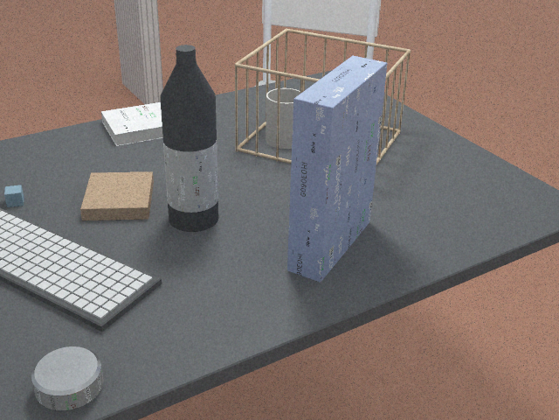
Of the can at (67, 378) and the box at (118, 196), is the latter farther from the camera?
yes
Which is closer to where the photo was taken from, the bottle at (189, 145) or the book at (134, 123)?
The bottle, I think.
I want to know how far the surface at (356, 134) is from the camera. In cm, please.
Maybe 106.3 cm.
